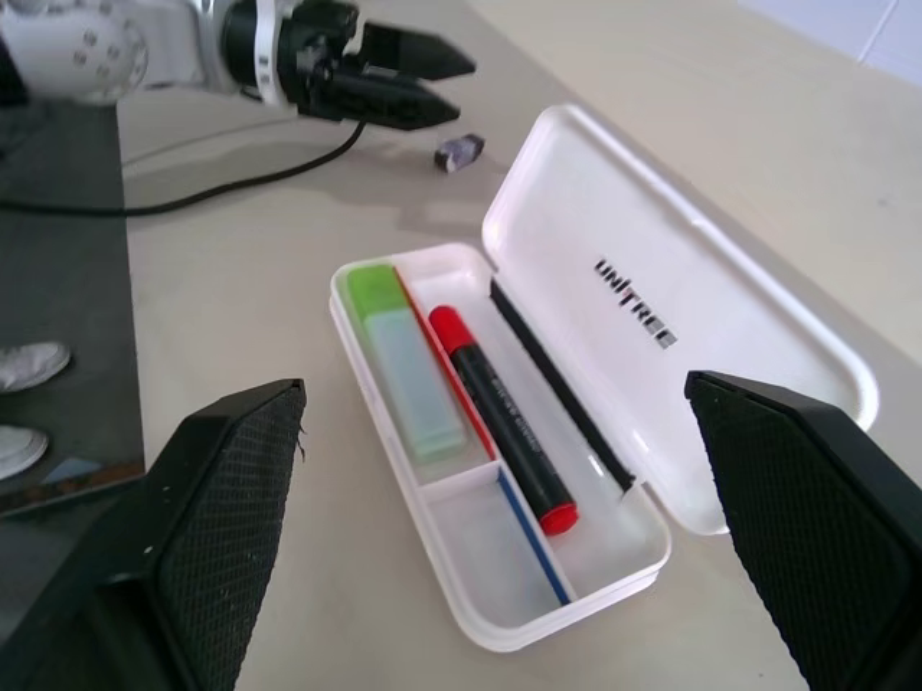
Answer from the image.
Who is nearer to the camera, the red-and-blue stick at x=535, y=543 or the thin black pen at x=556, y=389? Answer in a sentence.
Checking the red-and-blue stick at x=535, y=543 against the thin black pen at x=556, y=389, the one with less depth is the red-and-blue stick.
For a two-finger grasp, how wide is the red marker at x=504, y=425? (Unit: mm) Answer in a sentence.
The true width of the red marker at x=504, y=425 is 16 mm.
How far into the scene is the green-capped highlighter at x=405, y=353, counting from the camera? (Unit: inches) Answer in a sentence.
Looking through the camera, the green-capped highlighter at x=405, y=353 is about 10.5 in away.
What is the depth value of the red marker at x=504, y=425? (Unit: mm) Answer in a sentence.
The distance from the camera to the red marker at x=504, y=425 is 244 mm.
